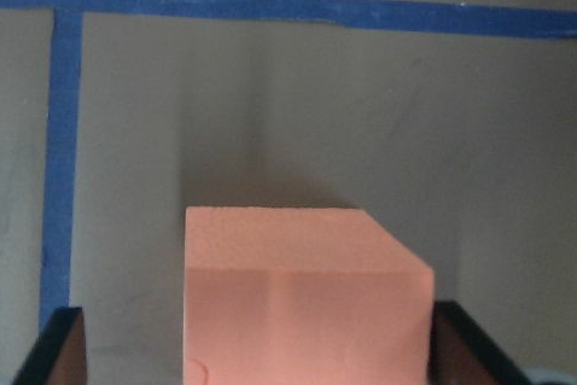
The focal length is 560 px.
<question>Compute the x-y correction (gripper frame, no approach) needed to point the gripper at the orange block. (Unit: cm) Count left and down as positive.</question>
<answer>(-1.1, -1.7)</answer>
